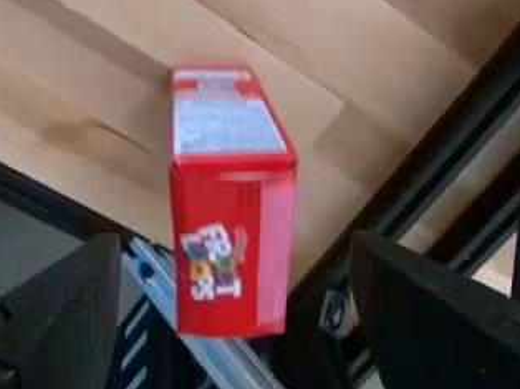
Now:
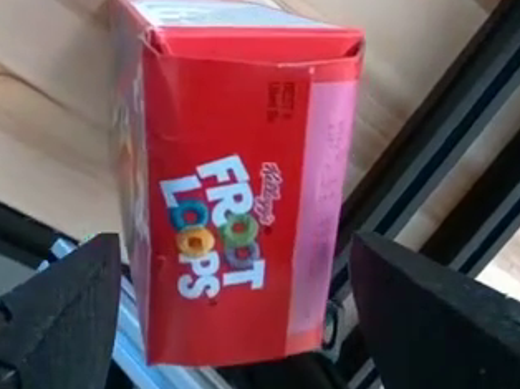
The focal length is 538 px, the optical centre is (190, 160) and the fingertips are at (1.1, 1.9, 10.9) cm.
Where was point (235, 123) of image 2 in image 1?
[220, 206]
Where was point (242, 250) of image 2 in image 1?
[227, 275]
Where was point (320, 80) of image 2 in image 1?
[267, 186]
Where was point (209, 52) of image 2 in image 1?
[203, 170]
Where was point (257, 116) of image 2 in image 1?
[232, 203]
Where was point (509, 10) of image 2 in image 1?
[491, 70]
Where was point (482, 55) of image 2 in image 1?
[467, 106]
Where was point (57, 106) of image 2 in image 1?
[132, 144]
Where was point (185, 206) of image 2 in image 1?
[193, 249]
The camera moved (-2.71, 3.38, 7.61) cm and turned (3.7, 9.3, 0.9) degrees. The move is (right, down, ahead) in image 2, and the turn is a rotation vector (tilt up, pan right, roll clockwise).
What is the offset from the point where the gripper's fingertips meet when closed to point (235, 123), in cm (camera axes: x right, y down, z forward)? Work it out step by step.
In image 1: (220, 206)
Lens distortion: small
Without the rotation = (220, 206) rotated by (-3.7, -9.3, -0.9) degrees = (133, 242)
Parallax in y = 242 − 123 = 119 px
Pixels from centre = 242 − 160 = 82 px
Depth = (focal length × move down − pixels from centre × move ahead) ÷ parallax = (538 × 3.38 − 82 × 7.61) ÷ 119 = (1818.44 − 624.02) ÷ 119 = 1194.42 ÷ 119 = 10.0 cm
Right of the camera = (x − centre x) × depth ÷ focal length = (235 − 190) × 10.0 ÷ 538 = 0.8 cm
Down from the camera = (y − centre y) × depth ÷ focal length = (123 − 160) × 10.0 ÷ 538 = -0.7 cm
Offset = (right, down, depth) − fingertips = (0.8, -0.7, 10.0) − (1.1, 1.9, 10.9) = (-0.3, -2.6, -0.9) cm
Is that point where the fingertips would close? no
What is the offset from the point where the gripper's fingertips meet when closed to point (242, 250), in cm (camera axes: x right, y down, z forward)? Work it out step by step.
In image 1: (227, 275)
Lens distortion: small
Without the rotation = (227, 275) rotated by (-3.7, -9.3, -0.9) degrees = (141, 312)
Parallax in x = 141 − 242 = -101 px
Pixels from centre = 141 − 190 = -49 px
Depth = (focal length × move right − pixels from centre × move ahead) ÷ parallax = (538 × (-2.71) − (-49) × 7.61) ÷ (-101) = (-1457.98 − (-372.89)) ÷ (-101) = -1085.09 ÷ (-101) = 10.7 cm
Right of the camera = (x − centre x) × depth ÷ focal length = (242 − 190) × 10.7 ÷ 538 = 1.0 cm
Down from the camera = (y − centre y) × depth ÷ focal length = (250 − 160) × 10.7 ÷ 538 = 1.8 cm
Offset = (right, down, depth) − fingertips = (1.0, 1.8, 10.7) − (1.1, 1.9, 10.9) = (-0.1, -0.1, -0.2) cm
Is that point where the fingertips would close? yes
